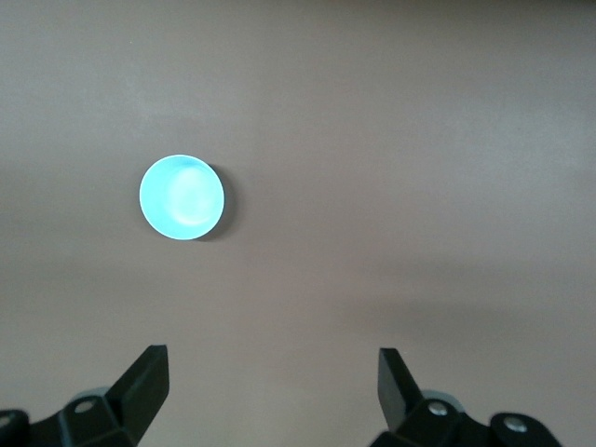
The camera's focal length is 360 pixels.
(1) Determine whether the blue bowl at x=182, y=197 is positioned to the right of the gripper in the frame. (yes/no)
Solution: No
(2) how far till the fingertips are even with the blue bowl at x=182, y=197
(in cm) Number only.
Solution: 39.0
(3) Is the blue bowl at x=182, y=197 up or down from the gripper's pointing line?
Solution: up
